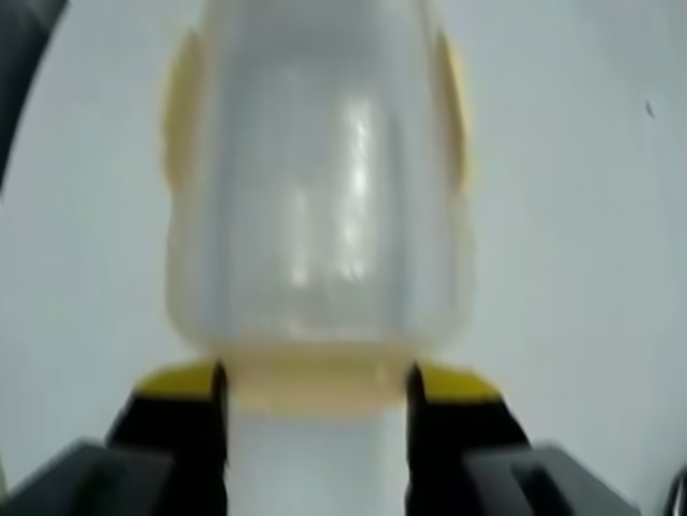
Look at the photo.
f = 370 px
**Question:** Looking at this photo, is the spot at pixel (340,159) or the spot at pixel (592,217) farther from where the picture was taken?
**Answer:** The spot at pixel (592,217)

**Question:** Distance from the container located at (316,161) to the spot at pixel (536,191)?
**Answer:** ~158 millimeters

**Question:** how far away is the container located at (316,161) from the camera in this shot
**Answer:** ~188 millimeters

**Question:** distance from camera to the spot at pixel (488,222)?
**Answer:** ~227 millimeters

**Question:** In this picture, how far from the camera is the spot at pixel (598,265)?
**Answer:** ~236 millimeters

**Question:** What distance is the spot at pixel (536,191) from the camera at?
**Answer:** ~235 millimeters

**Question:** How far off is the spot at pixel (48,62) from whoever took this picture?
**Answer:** ~198 millimeters

